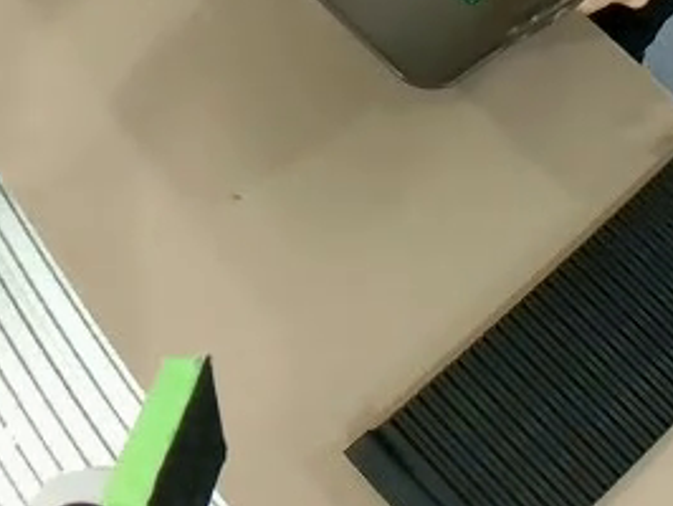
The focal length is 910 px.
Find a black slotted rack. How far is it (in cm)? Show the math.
Location: (616, 350)
Opposite edges: (537, 286), (671, 427)
Span in the image = √((671 − 537)² + (427 − 286)²) = 195 px
True span ≈ 17.8 cm
Depth = focal length × true span / span in the image = 910 × 17.8 / 195 = 83.1 cm
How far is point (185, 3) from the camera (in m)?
0.975
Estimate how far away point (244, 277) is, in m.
0.839
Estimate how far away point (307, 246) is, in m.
0.854
